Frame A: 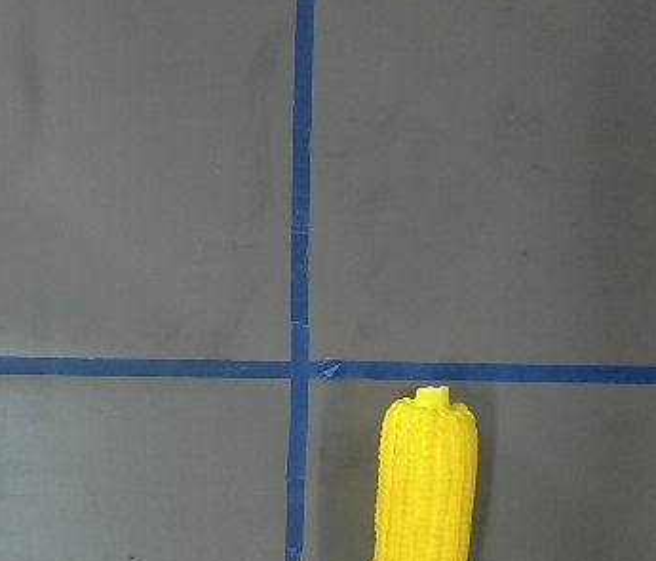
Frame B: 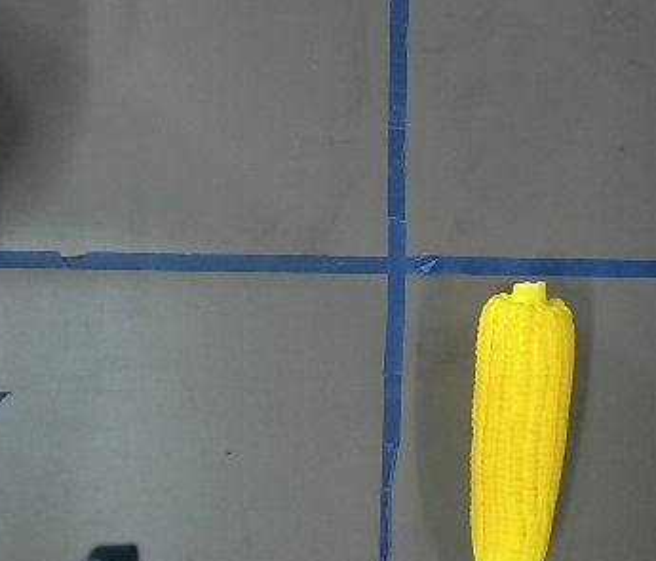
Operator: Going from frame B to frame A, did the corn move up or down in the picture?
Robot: down
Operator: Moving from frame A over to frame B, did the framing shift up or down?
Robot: down
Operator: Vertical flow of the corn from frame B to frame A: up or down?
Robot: down
